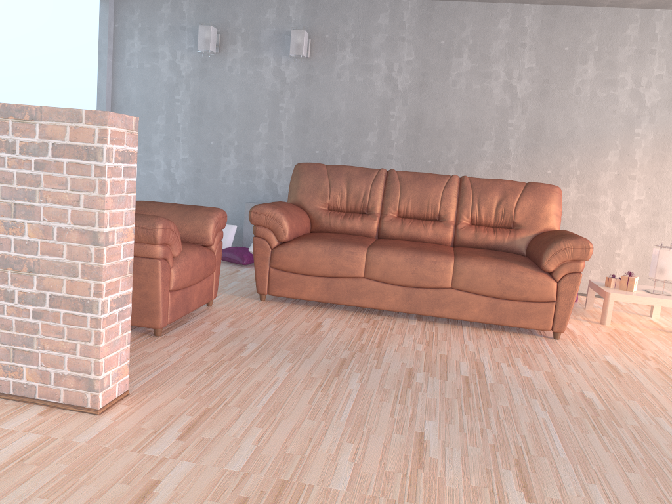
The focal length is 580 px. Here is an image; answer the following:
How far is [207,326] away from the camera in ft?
10.7

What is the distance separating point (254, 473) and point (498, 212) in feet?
9.96

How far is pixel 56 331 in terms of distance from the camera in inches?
81.0

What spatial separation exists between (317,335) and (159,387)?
1102mm

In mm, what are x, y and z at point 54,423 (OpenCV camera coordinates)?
(-956, 582, 1973)

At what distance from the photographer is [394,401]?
243 cm

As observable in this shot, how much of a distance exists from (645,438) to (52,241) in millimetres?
2336

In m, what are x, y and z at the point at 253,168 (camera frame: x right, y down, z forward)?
(-0.80, -0.80, 5.63)

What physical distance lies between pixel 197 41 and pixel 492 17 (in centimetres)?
274

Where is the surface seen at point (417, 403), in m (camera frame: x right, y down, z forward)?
(0.34, 0.63, 2.42)

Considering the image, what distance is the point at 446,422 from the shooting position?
226 cm

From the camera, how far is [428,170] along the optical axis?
210 inches

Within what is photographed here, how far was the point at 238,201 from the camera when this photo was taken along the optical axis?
18.7 ft

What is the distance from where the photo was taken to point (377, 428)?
215 cm

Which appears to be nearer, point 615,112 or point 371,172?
point 371,172

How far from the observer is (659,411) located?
2.57 m

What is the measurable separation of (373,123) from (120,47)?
2613 millimetres

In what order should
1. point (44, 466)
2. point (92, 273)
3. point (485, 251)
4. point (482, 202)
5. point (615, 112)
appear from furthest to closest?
point (615, 112) > point (482, 202) > point (485, 251) > point (92, 273) > point (44, 466)

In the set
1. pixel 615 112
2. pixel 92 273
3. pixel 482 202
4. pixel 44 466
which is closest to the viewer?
pixel 44 466

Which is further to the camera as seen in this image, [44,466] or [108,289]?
[108,289]

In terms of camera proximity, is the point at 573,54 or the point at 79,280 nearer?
the point at 79,280

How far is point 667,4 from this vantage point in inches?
185

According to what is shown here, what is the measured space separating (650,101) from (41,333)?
4938 mm
